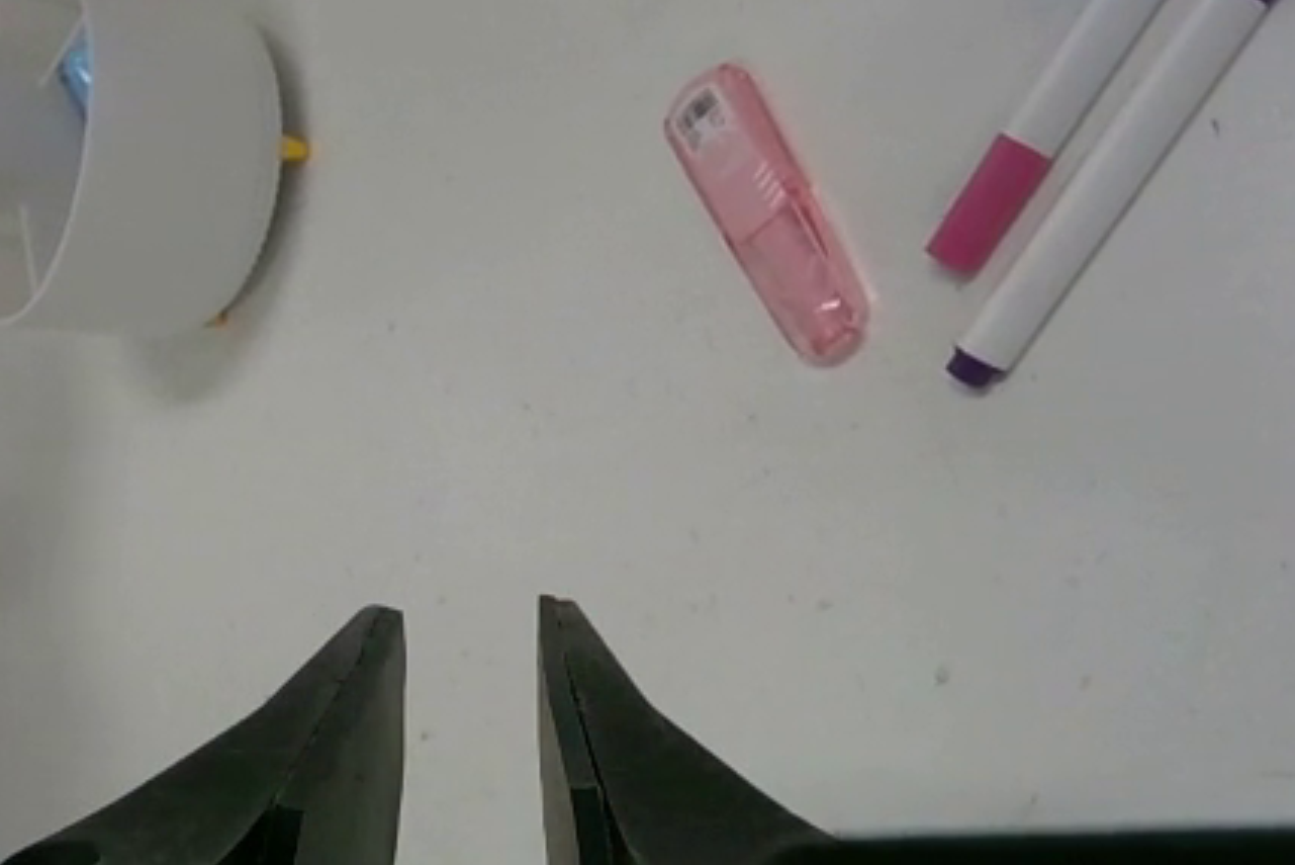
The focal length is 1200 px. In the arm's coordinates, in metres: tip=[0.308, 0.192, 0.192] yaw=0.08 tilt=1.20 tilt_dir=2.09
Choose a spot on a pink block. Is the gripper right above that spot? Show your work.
Pink block: at (765, 220)
Where the gripper would land: (1065, 618)
Gap right in the image ≈ -0.061 m
Gap up in the image ≈ 0.102 m
Image right, in the arm's axes = (cos(yaw), sin(yaw)) = (cos(0.08), sin(0.08)) = (0.997, 0.080)
Image up, in the arm's axes = (-sin(yaw), cos(yaw)) = (-0.080, 0.997)
Move = gap right × image right + gap up × image up = -0.061 × (0.997, 0.080) + 0.102 × (-0.080, 0.997) = (-0.069, 0.097) m
New position = tip + move = (0.308, 0.192) + (-0.069, 0.097) = (0.239, 0.289) m
Distance to move = √((-0.069)² + 0.097²) = 0.119 m
Lined up (within 0.02 m)? 0.119 ≥ 0.02, so no
